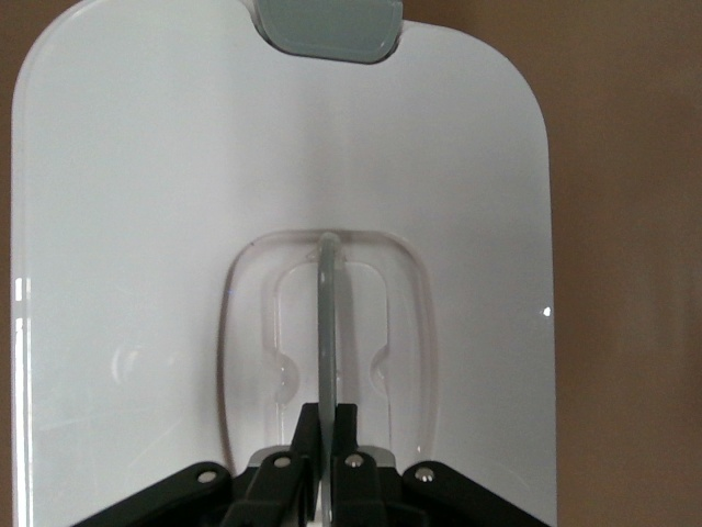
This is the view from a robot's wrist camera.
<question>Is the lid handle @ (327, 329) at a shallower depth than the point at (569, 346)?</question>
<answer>Yes</answer>
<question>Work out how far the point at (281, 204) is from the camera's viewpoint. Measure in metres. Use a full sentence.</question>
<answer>Seen from the camera, the point at (281, 204) lies at a depth of 0.197 metres.</answer>
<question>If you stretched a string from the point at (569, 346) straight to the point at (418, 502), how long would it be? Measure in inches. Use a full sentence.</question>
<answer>The 3D distance between the point at (569, 346) and the point at (418, 502) comes to 14.9 inches.</answer>
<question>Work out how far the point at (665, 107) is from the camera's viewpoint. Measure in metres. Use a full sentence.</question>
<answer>The estimated depth of the point at (665, 107) from the camera is 0.435 metres.</answer>
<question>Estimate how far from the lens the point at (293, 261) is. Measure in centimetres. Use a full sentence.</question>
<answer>The camera sees the point at (293, 261) at a depth of 19.8 centimetres.</answer>
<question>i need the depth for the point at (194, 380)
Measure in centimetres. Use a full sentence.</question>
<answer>The range from the camera to the point at (194, 380) is 18.6 centimetres.</answer>
